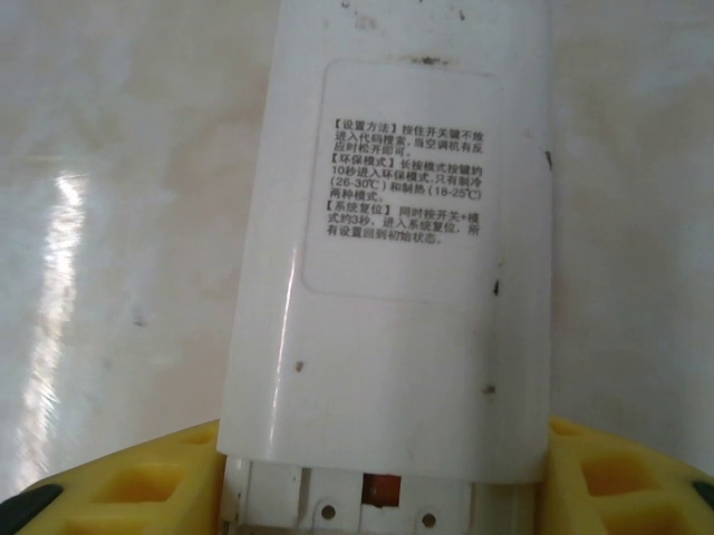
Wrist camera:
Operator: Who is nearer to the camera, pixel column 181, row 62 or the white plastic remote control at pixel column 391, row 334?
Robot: The white plastic remote control at pixel column 391, row 334.
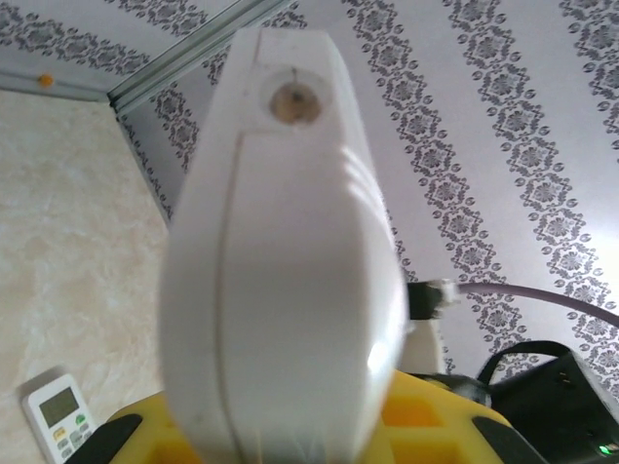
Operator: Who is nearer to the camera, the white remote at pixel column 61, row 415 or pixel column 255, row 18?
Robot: The white remote at pixel column 61, row 415.
